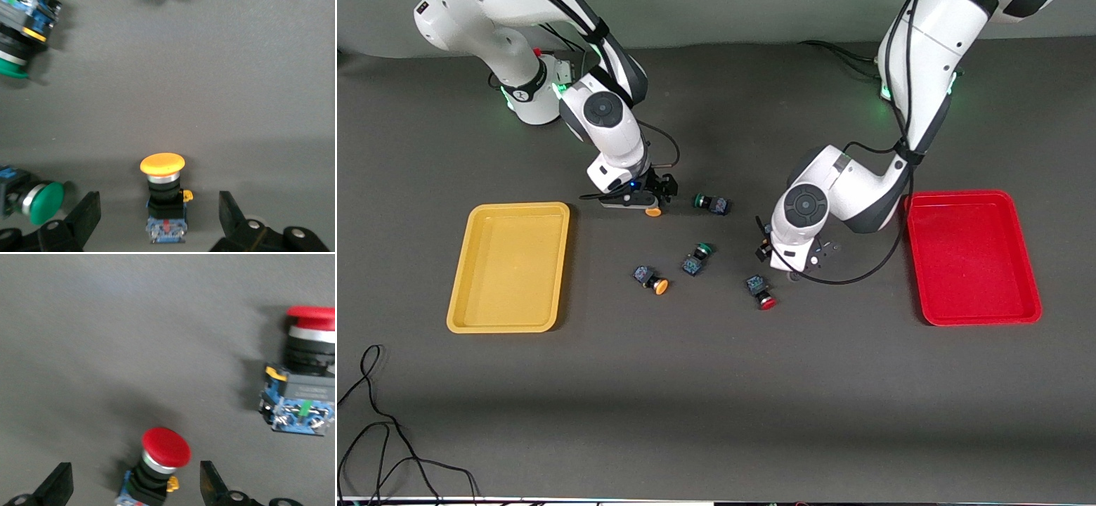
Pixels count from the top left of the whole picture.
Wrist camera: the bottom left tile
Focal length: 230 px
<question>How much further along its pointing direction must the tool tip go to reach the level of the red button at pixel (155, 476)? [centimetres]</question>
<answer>0.7 cm in the pointing direction.</answer>
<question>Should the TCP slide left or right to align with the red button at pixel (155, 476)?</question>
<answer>Right, that's it.</answer>
